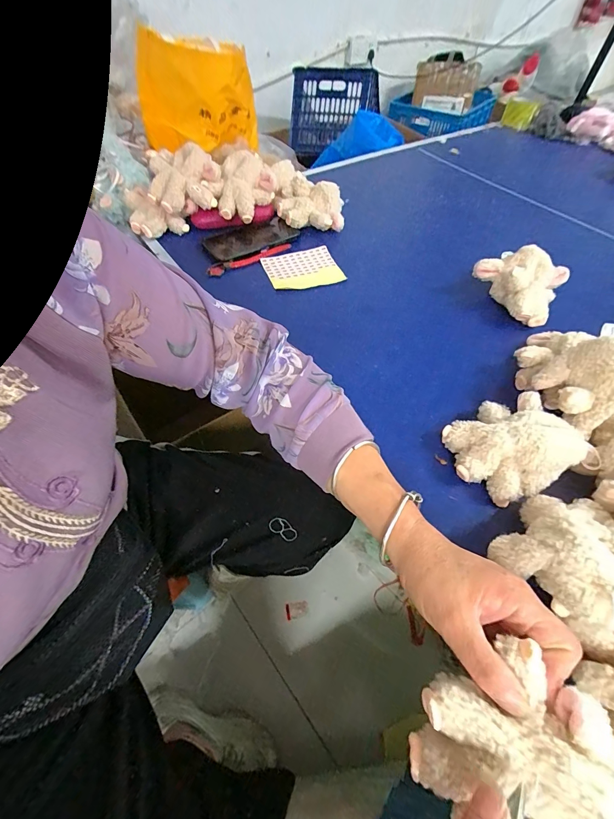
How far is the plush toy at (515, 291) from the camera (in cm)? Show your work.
Opposite edges: (473, 266), (547, 322)
True span ≈ 13.9 cm
Span in the image = √((547 − 473)² + (322 − 266)²) = 93 px
Focal length ≈ 350 px
Distance = focal length × true span / span in the image = 350 × 13.9 / 93 = 52.3 cm
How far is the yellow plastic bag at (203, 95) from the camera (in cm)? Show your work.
Opposite edges: (207, 39), (207, 152)
True span ≈ 22.5 cm
Span in the image = 152 − 39 = 113 px
Distance = focal length × true span / span in the image = 350 × 22.5 / 113 = 69.7 cm
